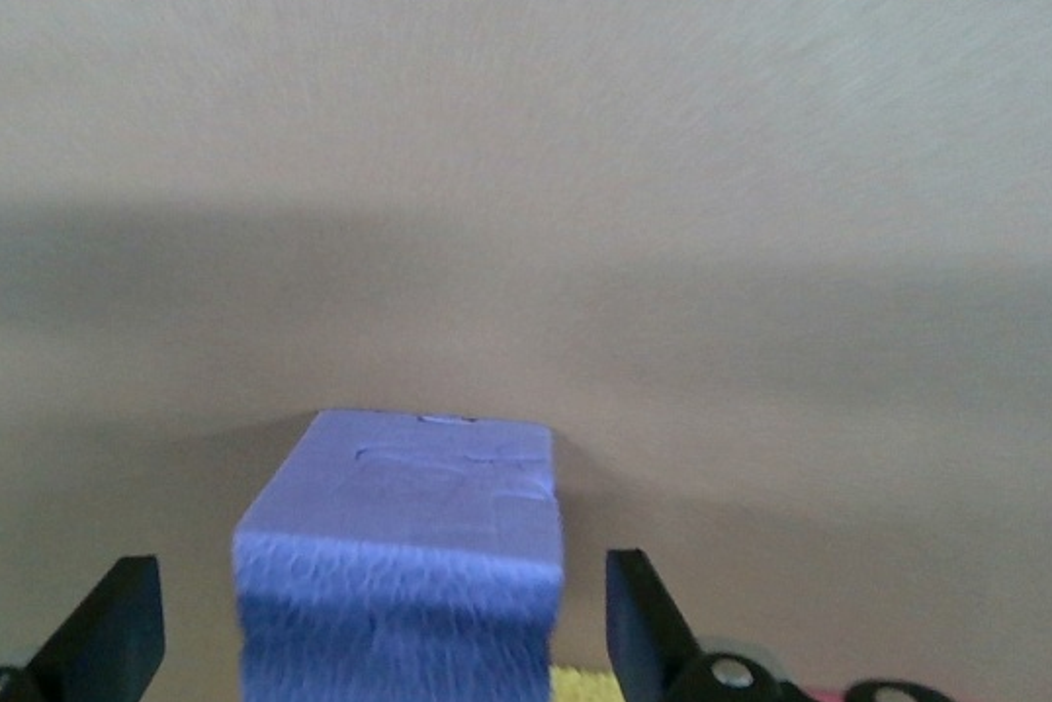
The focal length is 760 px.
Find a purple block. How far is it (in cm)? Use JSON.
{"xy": [399, 548], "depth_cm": 13.5}
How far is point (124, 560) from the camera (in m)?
0.142
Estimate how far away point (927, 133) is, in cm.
16.9
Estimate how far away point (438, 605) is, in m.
0.136
